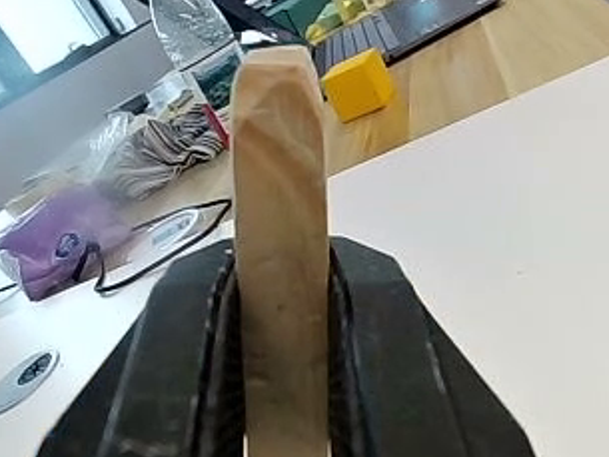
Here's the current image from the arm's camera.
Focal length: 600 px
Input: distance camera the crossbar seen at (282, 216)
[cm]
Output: Roughly 8.2 cm from the viewpoint.
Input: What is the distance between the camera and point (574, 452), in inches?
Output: Maybe 6.9 in.
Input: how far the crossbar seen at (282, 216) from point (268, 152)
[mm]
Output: I'd say 9 mm.
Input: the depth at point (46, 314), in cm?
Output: Its depth is about 51.4 cm.
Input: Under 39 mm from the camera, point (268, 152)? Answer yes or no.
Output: no
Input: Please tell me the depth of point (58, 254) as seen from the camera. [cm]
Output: I'd say 60.1 cm.
